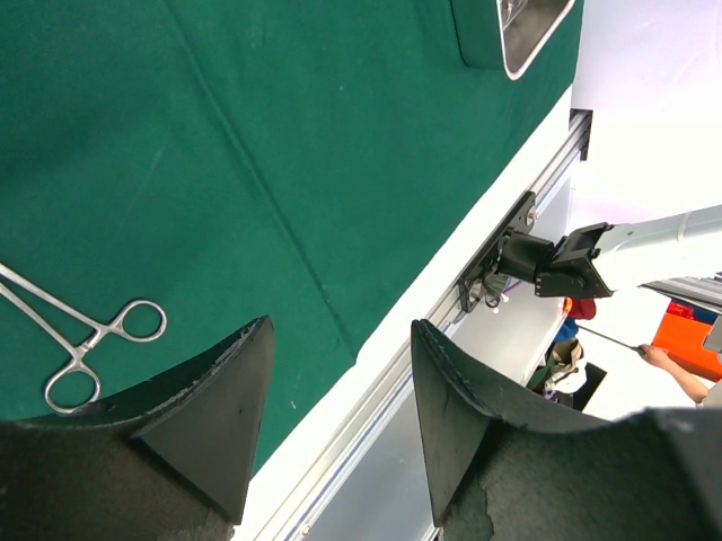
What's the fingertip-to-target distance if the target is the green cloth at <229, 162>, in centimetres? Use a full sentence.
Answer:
The green cloth at <229, 162> sits 14.7cm from the gripper's fingertips.
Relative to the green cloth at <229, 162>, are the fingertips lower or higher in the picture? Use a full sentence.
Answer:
In the picture, the fingertips appear lower than the green cloth at <229, 162>.
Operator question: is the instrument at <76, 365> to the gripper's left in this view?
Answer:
yep
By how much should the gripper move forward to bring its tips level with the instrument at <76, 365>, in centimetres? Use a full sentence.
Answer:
Only counting the approach direction, the instrument at <76, 365> is forward of the fingertip plane by 2.2cm.
